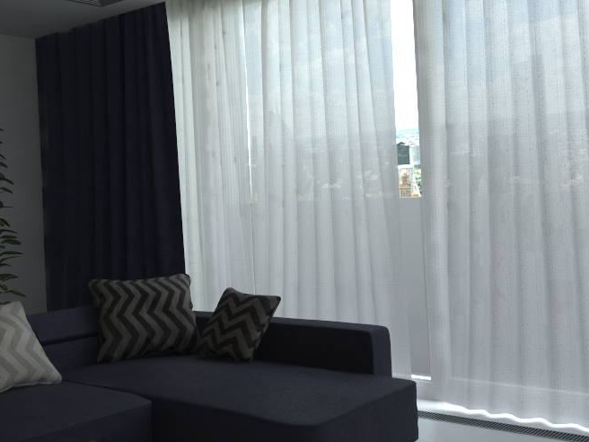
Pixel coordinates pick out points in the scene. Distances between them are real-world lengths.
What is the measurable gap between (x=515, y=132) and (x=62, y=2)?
3.17 m

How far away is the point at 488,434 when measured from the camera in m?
3.81

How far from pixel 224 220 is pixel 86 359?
1.43 metres

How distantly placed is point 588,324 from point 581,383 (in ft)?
0.92

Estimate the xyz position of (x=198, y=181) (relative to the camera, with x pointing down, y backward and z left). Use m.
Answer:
(-0.27, -5.36, 0.65)

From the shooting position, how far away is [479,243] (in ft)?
13.5

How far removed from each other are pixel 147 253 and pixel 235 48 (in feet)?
5.25

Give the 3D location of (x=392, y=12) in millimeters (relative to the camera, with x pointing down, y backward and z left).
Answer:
(-1204, -4532, -567)

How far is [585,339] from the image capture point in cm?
379

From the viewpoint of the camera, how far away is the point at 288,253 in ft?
16.3

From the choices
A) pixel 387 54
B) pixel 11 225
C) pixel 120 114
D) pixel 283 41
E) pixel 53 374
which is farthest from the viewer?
pixel 11 225

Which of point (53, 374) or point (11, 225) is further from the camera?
point (11, 225)

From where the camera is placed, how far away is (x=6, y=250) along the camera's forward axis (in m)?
6.18

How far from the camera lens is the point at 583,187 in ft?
12.4

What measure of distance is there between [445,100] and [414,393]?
1.51m

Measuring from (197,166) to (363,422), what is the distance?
2.56 m

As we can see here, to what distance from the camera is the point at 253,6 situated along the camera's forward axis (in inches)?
198

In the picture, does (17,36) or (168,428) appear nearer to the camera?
(168,428)

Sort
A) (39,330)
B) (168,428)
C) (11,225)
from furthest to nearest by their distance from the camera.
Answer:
(11,225), (39,330), (168,428)

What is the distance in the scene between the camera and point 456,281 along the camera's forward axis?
418 cm

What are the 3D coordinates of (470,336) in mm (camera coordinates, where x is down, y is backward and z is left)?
(593, -4149, -909)

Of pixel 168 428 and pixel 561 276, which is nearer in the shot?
pixel 168 428

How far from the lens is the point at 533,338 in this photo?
13.1 feet
